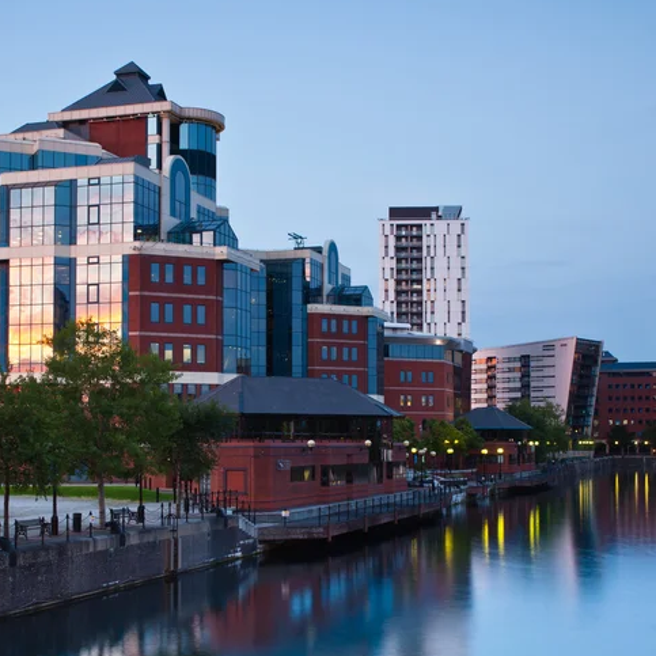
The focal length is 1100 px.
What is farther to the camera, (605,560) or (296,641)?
(605,560)

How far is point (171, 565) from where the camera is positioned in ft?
186

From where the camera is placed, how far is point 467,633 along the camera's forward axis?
47553 mm

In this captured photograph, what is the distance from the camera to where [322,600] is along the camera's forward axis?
179ft

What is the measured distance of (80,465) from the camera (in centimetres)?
5772

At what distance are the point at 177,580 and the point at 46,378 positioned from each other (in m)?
12.5

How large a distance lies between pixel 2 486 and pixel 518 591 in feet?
126

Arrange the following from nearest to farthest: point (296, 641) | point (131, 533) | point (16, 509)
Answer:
point (296, 641)
point (131, 533)
point (16, 509)

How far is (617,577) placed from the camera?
6475 cm

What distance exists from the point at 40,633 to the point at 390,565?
29.9 metres

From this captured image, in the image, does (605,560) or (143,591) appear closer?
(143,591)

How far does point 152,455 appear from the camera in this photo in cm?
5974

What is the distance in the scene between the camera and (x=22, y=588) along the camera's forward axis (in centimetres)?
4478

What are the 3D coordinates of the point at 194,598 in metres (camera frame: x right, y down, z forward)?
(-6.33, 12.84, 52.42)

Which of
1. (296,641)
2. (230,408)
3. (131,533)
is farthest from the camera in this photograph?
(230,408)

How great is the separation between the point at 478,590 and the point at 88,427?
73.5 feet

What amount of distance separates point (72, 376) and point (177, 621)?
16079 mm

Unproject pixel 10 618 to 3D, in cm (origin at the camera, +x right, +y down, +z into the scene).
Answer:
(-1267, 1159, 4391)

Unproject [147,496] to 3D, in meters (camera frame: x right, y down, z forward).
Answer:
(-12.70, 11.84, 77.39)

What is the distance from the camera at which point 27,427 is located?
156 ft

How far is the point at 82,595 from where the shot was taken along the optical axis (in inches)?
1924

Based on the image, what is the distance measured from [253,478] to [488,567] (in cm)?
1808

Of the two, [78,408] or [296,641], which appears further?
[78,408]
